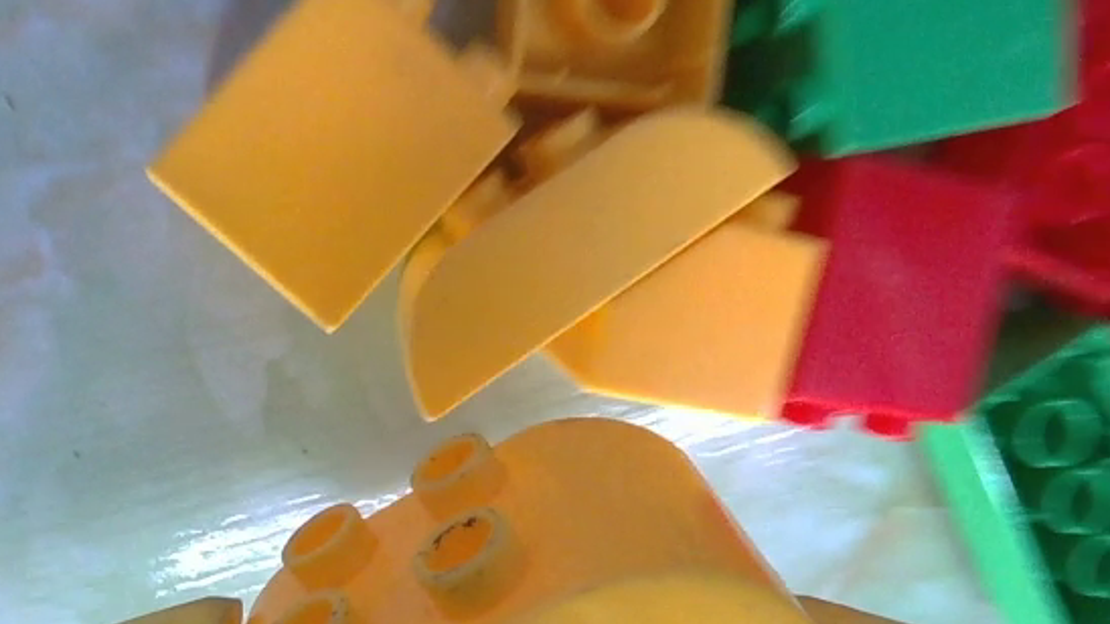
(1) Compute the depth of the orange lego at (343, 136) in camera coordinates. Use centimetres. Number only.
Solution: 10.3
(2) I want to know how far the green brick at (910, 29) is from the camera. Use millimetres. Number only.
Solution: 115
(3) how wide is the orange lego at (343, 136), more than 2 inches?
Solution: no
